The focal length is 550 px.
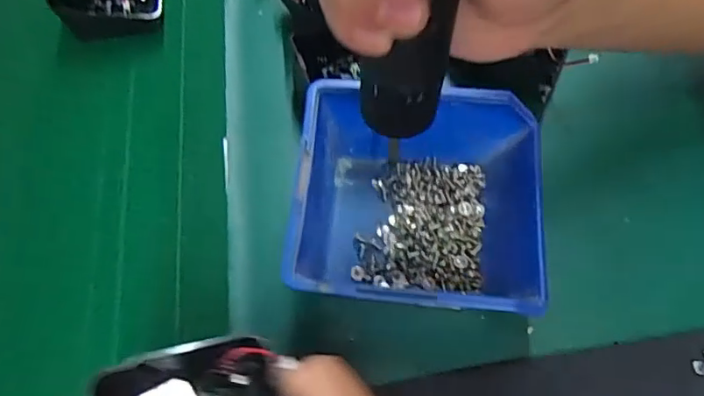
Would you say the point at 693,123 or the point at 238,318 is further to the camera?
the point at 693,123

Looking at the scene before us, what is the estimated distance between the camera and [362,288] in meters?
0.240

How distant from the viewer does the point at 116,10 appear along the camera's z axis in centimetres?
38.5

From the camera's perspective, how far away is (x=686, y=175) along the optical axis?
1.064ft

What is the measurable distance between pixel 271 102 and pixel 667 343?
26.6 cm

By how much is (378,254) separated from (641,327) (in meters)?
0.145

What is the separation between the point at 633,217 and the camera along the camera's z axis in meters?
0.316

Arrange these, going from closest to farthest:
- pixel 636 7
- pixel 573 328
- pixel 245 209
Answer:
pixel 636 7
pixel 573 328
pixel 245 209

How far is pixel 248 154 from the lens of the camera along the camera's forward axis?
0.337m

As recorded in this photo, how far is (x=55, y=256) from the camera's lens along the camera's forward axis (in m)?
1.249

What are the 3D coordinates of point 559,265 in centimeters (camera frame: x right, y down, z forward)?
(11.8, 3.8, 30.8)

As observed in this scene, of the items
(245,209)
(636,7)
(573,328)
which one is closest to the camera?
(636,7)

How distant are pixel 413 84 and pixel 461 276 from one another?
125mm

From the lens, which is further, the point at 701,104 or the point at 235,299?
the point at 701,104

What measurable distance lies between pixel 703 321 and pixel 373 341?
0.575 ft

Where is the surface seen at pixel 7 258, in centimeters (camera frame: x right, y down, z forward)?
(-76.0, 13.4, 120.3)

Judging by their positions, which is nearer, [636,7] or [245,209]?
[636,7]

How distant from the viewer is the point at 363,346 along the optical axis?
0.289 m

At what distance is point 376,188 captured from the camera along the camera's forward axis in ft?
1.054

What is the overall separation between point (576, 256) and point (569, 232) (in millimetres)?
14

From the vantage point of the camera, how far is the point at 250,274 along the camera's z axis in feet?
1.000

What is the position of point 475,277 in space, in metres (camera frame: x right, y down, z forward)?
(0.066, 0.042, 0.292)

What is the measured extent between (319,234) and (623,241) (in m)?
0.174
